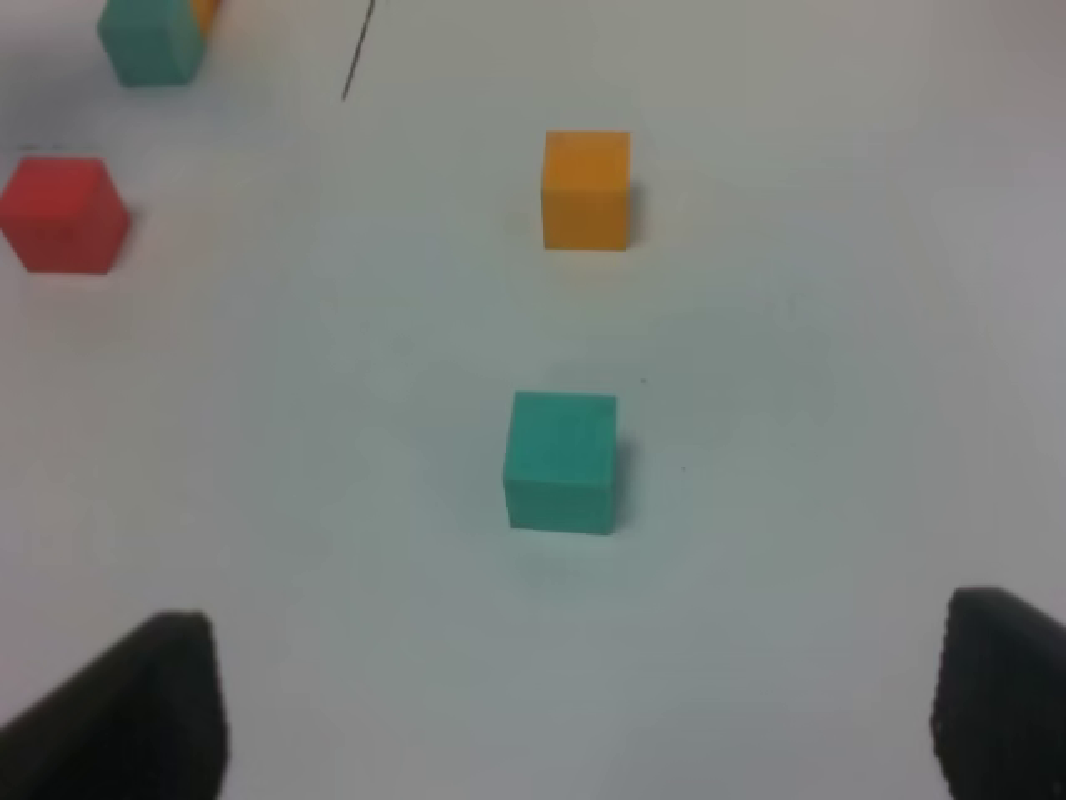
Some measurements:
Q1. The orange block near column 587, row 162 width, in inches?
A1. 1.5

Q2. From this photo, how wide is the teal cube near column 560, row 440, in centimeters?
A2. 4.1

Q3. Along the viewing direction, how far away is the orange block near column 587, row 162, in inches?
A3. 18.2

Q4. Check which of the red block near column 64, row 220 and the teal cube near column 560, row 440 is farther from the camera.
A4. red block

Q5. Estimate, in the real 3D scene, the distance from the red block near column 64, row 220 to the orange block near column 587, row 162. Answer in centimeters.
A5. 24.1

